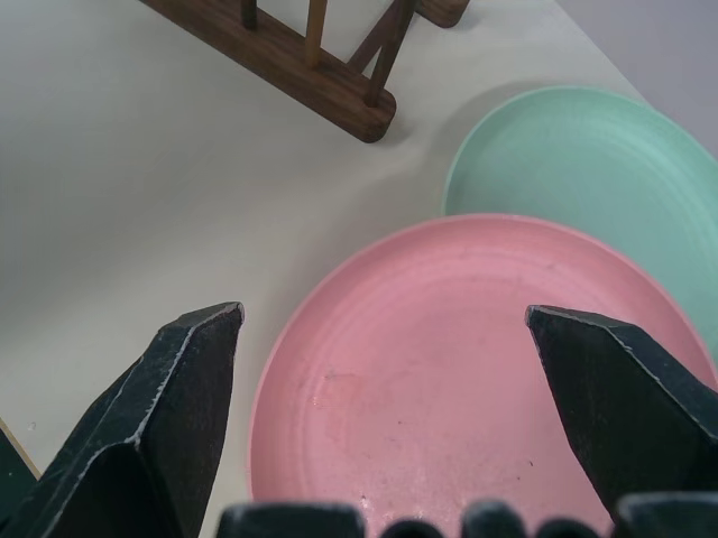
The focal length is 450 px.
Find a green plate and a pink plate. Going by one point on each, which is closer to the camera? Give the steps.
Green plate: at (587, 159), depth ≈ 28.0 cm
Pink plate: at (405, 404), depth ≈ 20.4 cm
Compare the depths: 20.4 < 28.0
Closer to the camera: pink plate
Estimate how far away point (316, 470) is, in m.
0.19
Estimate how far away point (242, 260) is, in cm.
22.1
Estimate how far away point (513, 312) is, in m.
0.22
